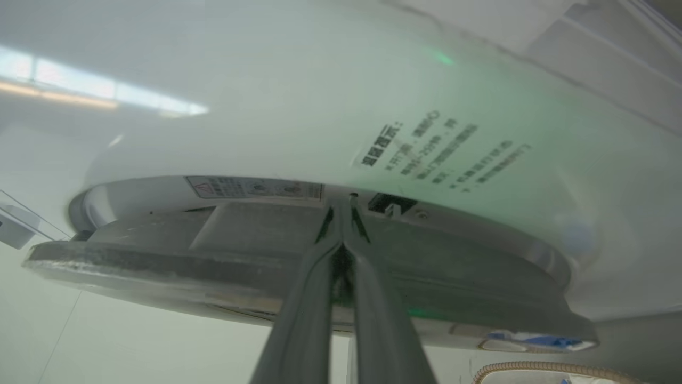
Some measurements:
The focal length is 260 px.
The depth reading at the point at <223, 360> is 18 inches.
